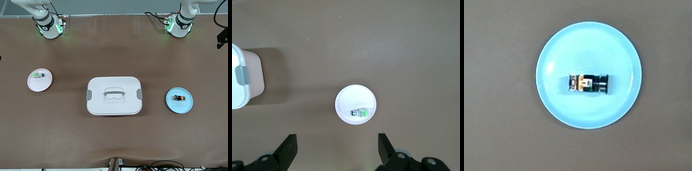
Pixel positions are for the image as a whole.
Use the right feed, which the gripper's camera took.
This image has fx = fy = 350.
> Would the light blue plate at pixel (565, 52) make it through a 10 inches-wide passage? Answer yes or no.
Yes
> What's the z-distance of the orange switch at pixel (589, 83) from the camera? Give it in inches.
23.7
